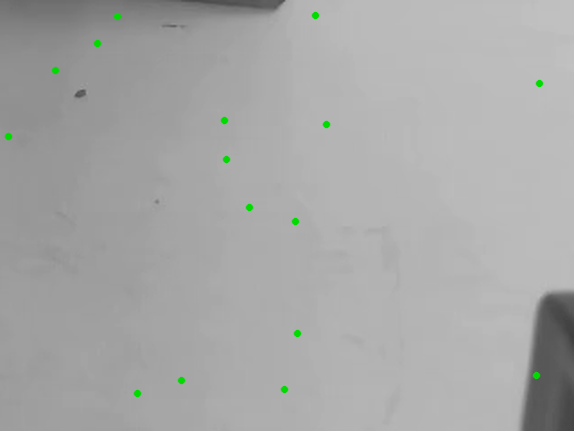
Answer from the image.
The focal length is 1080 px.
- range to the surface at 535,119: 34.5 centimetres
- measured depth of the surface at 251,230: 29.7 centimetres
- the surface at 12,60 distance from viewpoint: 33.8 centimetres
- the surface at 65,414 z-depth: 24.9 centimetres
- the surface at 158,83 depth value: 33.8 centimetres
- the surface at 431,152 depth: 32.9 centimetres
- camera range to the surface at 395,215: 30.7 centimetres
